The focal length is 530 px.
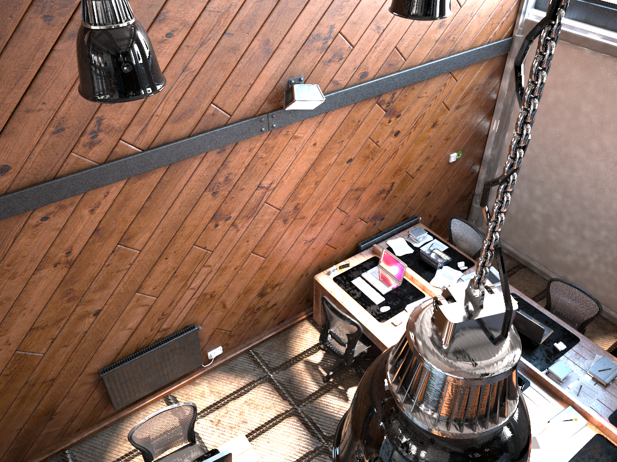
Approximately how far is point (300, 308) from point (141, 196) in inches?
111

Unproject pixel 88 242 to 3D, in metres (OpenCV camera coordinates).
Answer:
(-1.77, 0.09, 4.29)

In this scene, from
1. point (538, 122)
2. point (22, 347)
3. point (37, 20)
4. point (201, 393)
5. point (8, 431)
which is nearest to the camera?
point (37, 20)

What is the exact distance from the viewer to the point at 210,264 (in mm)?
5234

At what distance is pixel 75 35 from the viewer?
344 cm

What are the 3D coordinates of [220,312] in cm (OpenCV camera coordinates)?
(-94, 87, 569)

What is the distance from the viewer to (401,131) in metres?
5.94

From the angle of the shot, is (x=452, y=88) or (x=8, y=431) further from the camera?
(x=452, y=88)

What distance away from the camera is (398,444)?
101 cm

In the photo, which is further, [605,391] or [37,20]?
[605,391]

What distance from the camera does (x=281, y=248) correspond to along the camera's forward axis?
5.74 m

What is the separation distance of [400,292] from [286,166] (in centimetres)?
197

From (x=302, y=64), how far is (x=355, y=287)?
2.57 m

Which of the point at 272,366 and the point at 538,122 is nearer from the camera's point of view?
the point at 272,366

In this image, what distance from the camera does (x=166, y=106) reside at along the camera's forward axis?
4081 millimetres

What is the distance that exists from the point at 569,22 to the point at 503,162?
6.26 feet

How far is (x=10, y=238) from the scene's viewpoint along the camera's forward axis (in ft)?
12.7

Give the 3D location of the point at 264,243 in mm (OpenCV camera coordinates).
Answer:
(-460, 134, 5545)

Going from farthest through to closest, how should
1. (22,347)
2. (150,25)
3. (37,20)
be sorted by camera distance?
(22,347), (150,25), (37,20)

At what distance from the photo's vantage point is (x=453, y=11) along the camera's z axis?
5442 mm

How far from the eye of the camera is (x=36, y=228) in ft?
13.0

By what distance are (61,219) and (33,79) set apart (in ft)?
3.53

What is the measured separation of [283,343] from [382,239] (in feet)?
5.81
